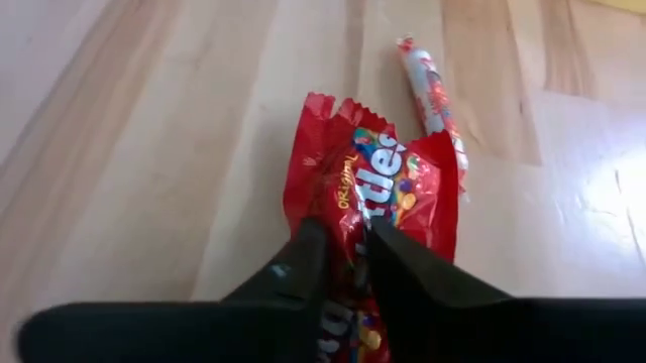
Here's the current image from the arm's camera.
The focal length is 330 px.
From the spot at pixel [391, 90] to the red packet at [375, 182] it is 66 millimeters.
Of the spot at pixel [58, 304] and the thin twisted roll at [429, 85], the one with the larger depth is the thin twisted roll at [429, 85].
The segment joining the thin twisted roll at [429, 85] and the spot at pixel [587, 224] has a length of 84 millimeters.
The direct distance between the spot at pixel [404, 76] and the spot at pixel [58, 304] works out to 152 millimeters.
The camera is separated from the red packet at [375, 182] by 97 millimeters.
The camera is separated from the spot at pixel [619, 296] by 118 millimeters.
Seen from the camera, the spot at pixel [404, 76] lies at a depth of 151 millimeters.
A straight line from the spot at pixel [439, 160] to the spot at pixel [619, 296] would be 86 millimeters long.
